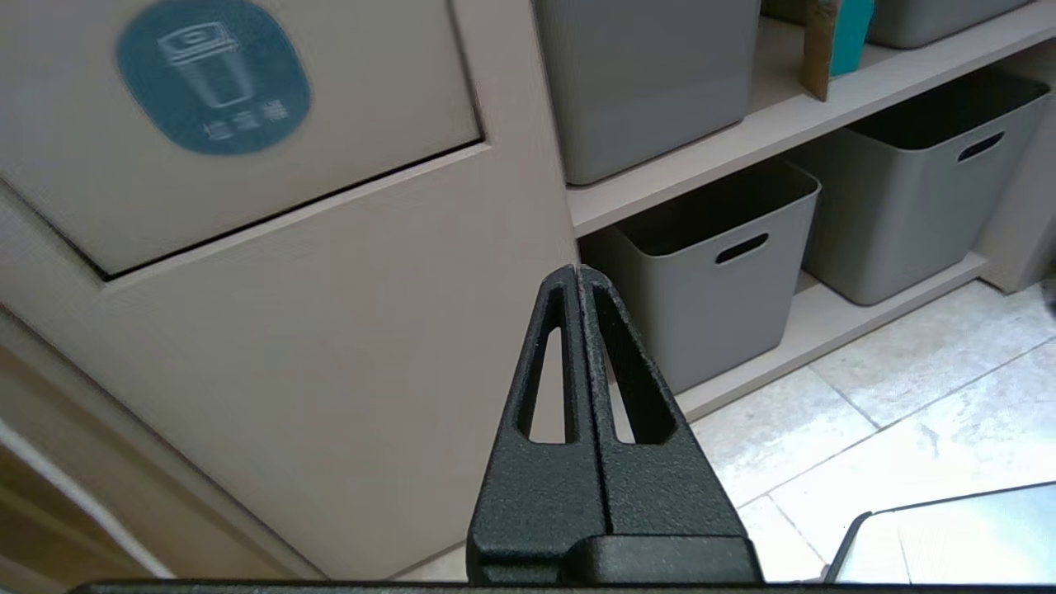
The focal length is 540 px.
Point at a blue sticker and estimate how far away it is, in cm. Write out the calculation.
Pixel: (214, 77)
Edge pixels: (149, 117), (282, 29)
Size in pixels = sqrt((282 - 149)^2 + (117 - 29)^2) = 159 px
True size: about 10.2 cm
Distance from the camera = focal length * true size / size in pixels = 540 * 10.2 / 159 = 34.6 cm
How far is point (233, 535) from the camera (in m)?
0.532
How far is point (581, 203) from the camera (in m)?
0.554
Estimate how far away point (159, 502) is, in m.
0.477
